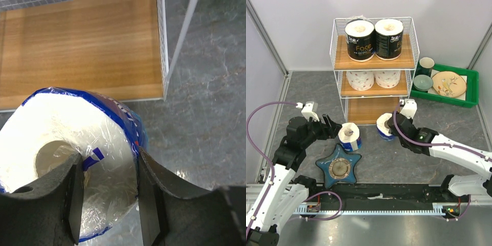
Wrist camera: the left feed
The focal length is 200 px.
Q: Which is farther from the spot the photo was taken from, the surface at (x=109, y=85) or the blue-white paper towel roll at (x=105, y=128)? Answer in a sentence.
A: The surface at (x=109, y=85) is the more distant one.
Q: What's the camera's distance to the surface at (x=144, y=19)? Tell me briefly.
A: Approximately 0.325 metres.
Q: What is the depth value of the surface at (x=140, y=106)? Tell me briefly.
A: Somewhere near 0.315 metres.
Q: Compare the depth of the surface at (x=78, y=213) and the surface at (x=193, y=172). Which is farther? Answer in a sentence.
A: My answer is the surface at (x=193, y=172).
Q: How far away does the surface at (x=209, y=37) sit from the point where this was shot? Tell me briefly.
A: Roughly 0.321 metres.
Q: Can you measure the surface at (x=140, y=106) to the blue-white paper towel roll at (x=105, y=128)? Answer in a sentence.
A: My estimate is 0.199 metres.
